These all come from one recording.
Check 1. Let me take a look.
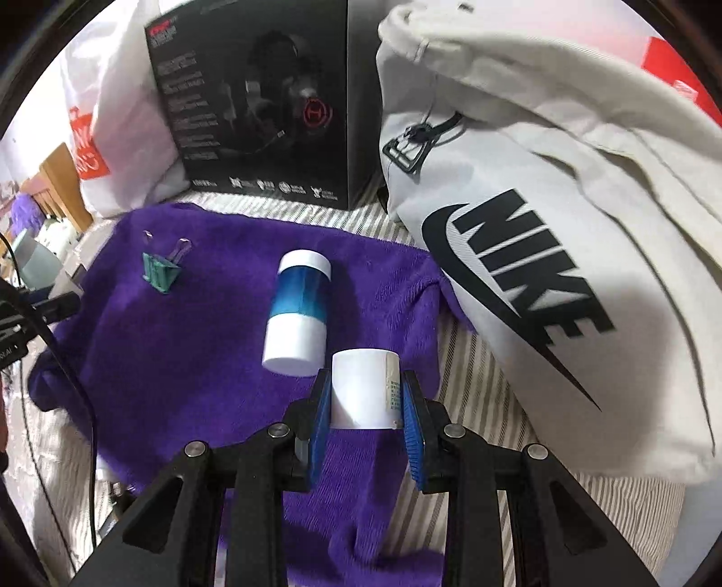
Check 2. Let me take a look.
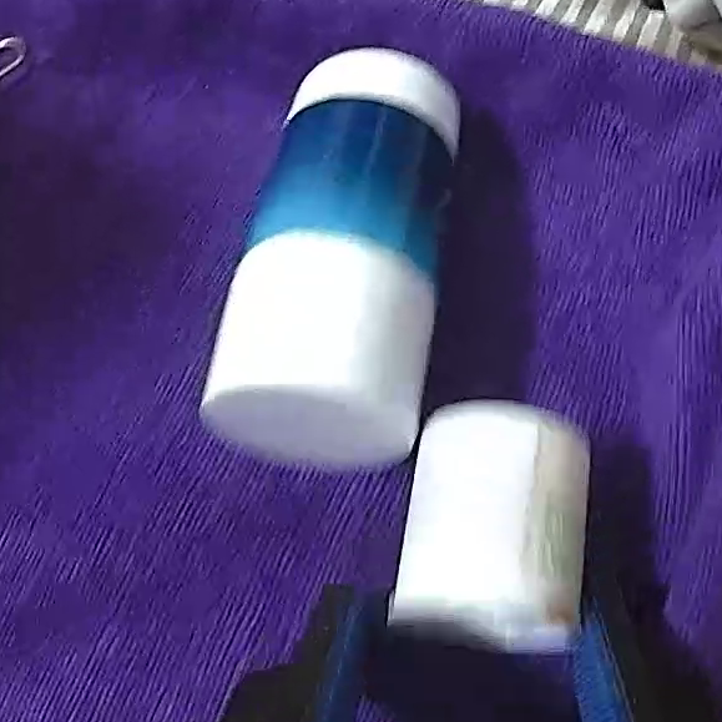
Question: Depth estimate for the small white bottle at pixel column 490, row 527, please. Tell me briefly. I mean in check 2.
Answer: About 0.11 meters.

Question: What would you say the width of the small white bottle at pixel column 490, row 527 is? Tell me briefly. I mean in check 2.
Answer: Approximately 0.03 meters.

